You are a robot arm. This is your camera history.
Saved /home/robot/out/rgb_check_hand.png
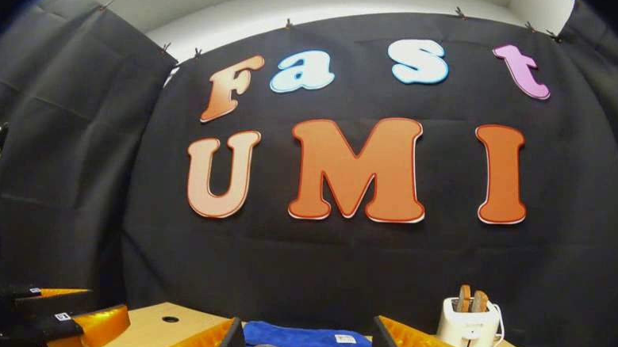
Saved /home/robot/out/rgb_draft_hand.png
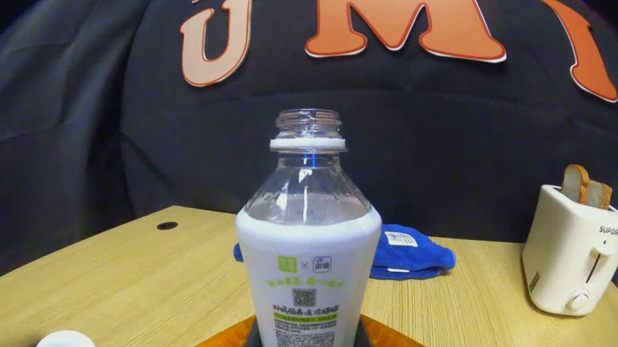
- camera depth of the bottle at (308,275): 8 cm
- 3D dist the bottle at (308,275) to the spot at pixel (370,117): 40 cm
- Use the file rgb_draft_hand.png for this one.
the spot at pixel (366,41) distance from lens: 40 cm
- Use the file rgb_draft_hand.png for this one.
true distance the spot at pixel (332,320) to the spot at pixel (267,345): 4 cm
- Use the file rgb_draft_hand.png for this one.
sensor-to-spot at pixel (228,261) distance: 37 cm
